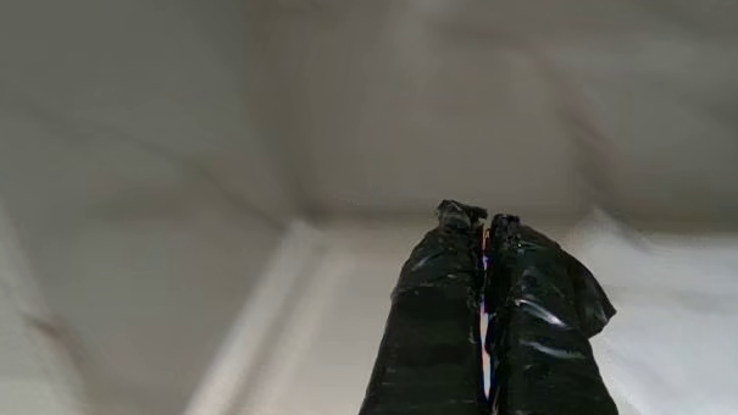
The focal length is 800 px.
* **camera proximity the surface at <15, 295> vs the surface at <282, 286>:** the surface at <15, 295>
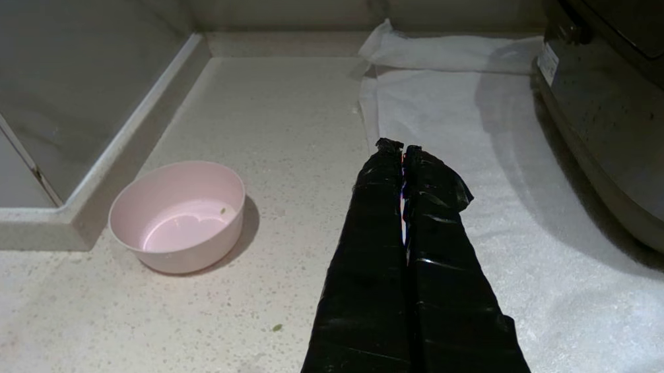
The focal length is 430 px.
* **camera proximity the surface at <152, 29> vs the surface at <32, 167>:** the surface at <32, 167>
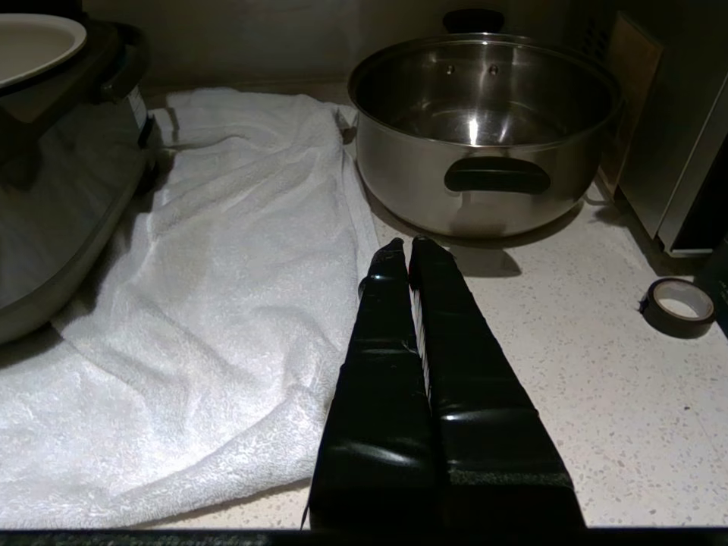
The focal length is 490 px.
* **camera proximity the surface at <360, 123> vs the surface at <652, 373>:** the surface at <652, 373>
